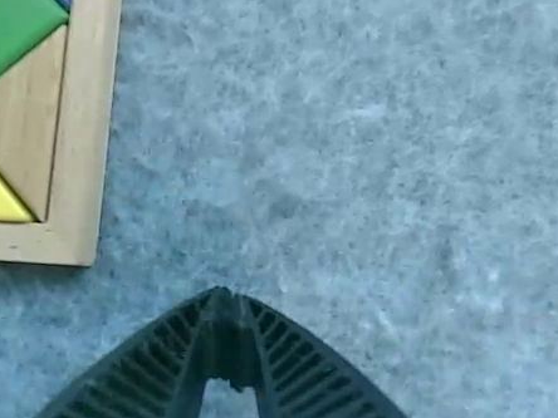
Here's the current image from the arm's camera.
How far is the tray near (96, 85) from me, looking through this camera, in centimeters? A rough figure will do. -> 13
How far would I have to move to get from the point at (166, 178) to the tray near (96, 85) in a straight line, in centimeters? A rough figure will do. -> 3
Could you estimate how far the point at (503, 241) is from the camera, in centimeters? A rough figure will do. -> 14
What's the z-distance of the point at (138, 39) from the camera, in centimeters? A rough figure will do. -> 14
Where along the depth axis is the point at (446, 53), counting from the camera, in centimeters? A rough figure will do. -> 14
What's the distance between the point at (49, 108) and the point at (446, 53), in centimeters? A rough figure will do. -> 10
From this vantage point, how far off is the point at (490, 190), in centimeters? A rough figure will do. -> 14
